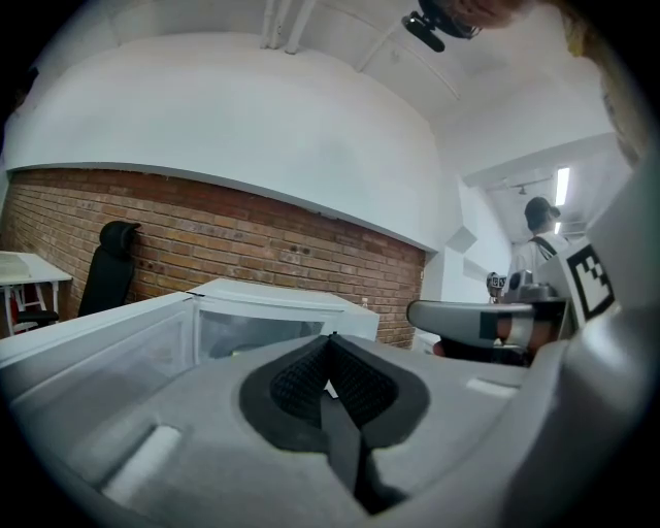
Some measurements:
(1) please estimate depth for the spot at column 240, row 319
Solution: 51.9 cm
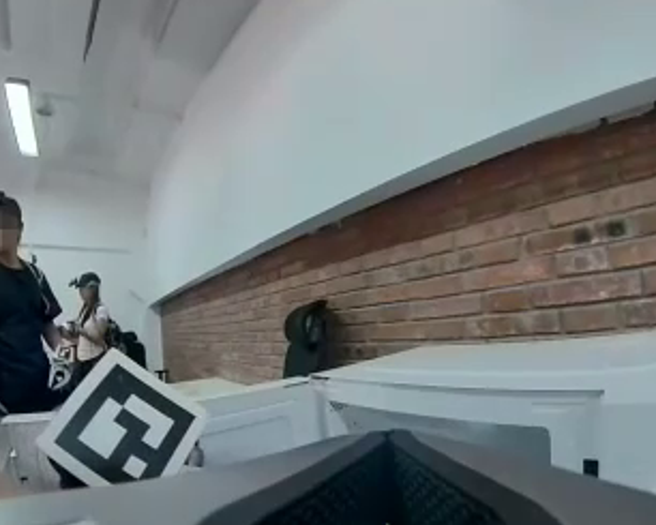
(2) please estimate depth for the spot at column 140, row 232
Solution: 419.5 cm
